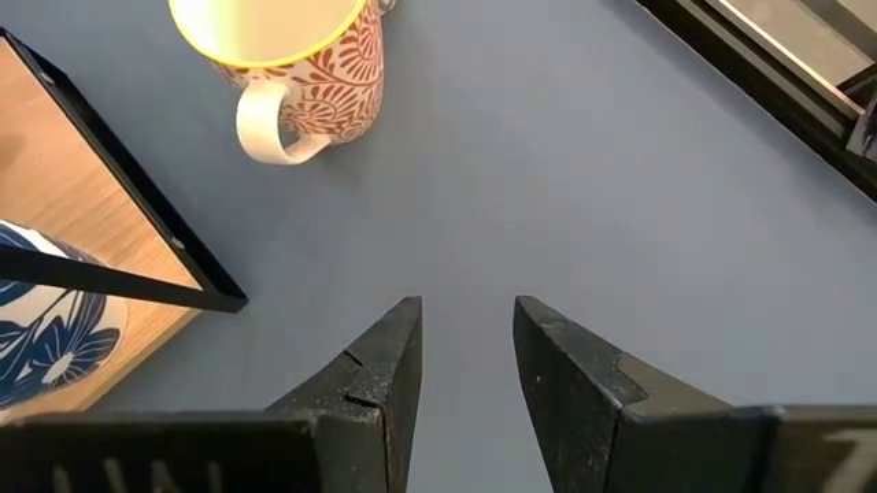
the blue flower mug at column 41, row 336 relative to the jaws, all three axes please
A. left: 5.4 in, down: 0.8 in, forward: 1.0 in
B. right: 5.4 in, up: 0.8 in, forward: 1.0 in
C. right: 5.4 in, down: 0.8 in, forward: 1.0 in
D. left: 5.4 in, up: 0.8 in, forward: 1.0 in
A
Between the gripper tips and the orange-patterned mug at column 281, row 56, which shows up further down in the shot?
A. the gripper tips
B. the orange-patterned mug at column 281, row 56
A
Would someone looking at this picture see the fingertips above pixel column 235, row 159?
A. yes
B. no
B
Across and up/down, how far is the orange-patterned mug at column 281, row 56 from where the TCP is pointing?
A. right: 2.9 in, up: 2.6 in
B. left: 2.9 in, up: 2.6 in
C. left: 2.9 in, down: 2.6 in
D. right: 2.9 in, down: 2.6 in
B
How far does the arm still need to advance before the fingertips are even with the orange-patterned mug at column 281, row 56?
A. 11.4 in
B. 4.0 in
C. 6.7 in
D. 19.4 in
B
